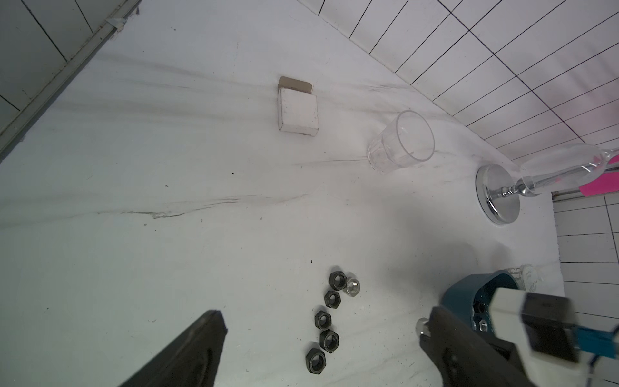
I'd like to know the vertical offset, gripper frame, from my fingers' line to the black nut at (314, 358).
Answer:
Down by 22.7 cm.
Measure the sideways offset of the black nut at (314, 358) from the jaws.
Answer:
Left by 0.4 cm.
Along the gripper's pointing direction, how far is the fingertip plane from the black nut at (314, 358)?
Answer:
Around 10.4 cm.
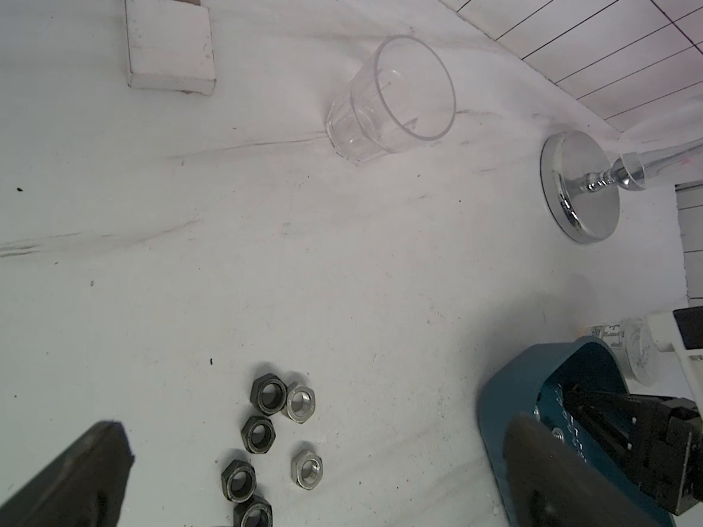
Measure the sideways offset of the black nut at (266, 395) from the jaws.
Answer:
Left by 2.4 cm.
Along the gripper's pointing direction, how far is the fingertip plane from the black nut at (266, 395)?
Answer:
Around 14.4 cm.
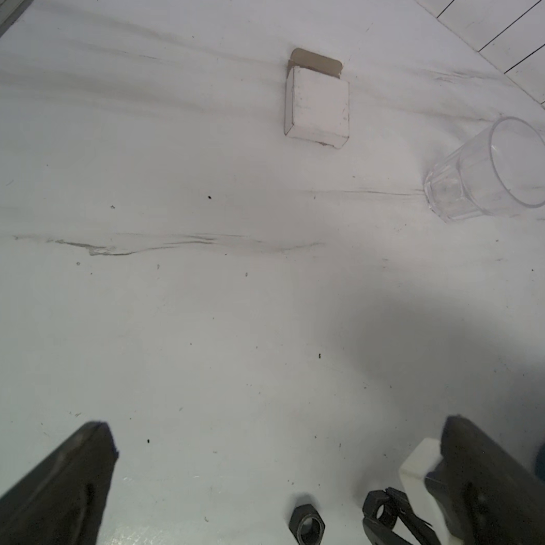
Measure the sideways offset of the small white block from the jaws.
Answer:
Right by 5.3 cm.
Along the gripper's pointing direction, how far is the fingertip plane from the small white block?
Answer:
Around 29.8 cm.
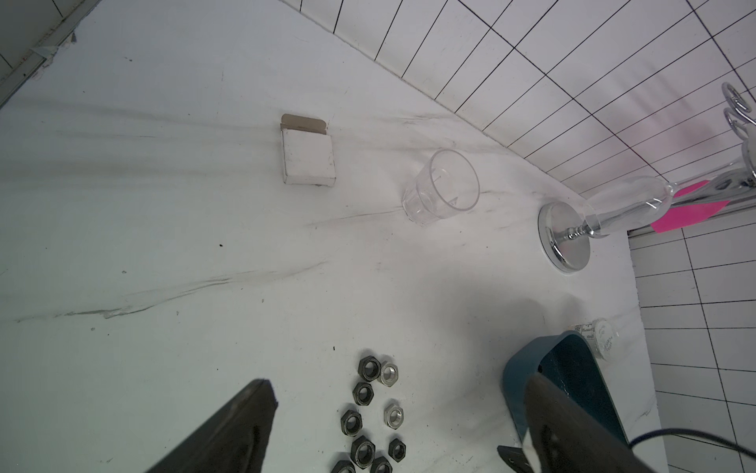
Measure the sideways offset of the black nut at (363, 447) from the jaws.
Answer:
Left by 2.7 cm.
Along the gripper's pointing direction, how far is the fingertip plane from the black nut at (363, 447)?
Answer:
Around 10.2 cm.
